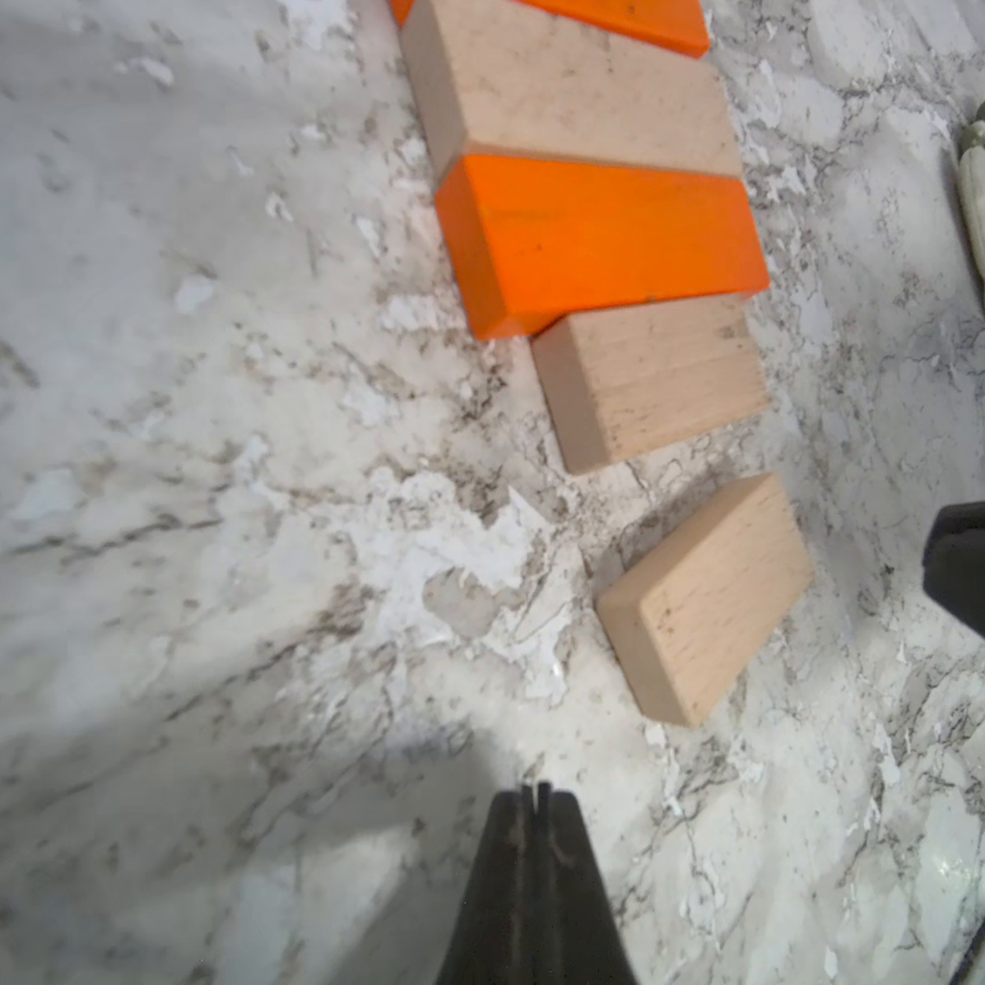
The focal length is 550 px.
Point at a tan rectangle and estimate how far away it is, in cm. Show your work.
Location: (693, 609)
Endpoints: (663, 541), (758, 649)
Apparent span = √((758 - 663)² + (649 - 541)²) = 144 px
Real span ≈ 3.3 cm
Distance = focal length × real span / apparent span = 550 × 3.3 / 144 = 12.6 cm
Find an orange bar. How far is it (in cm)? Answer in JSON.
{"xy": [561, 235], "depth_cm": 10.9}
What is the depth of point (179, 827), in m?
0.075
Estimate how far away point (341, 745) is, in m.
0.088
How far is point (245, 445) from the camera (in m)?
0.085
